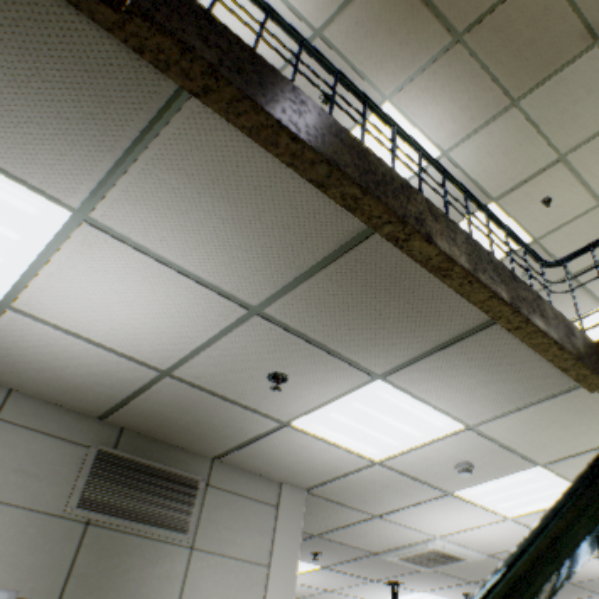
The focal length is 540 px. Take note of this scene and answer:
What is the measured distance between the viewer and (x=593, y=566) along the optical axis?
6783mm

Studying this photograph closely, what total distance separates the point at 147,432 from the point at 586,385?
333 centimetres

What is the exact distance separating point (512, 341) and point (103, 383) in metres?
2.76

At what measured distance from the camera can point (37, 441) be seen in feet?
13.8

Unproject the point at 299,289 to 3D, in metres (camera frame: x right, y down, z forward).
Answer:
(0.02, -0.06, 2.98)

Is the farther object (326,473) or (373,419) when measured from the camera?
(326,473)

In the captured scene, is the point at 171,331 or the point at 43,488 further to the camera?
the point at 43,488

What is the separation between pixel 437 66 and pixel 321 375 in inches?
143

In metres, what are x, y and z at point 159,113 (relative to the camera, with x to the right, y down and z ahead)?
(-0.54, -0.75, 2.25)

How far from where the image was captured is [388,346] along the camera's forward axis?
332 centimetres

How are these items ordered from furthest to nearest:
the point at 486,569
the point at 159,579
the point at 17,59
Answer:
the point at 486,569 → the point at 159,579 → the point at 17,59

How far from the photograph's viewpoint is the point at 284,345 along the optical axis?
343 cm

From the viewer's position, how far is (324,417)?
413 centimetres

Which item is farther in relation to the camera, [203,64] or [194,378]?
[194,378]

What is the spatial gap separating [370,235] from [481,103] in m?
3.90

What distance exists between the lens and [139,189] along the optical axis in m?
2.57

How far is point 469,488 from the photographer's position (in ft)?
16.4

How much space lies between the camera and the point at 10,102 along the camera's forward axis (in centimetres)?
229

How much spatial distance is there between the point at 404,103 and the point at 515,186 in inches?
73.0

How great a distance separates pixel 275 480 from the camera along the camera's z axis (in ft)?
17.1

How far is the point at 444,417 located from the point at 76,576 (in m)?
2.68

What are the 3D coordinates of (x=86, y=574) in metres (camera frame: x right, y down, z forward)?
(-1.36, 1.82, 4.03)

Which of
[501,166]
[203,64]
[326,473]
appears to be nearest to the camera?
[203,64]
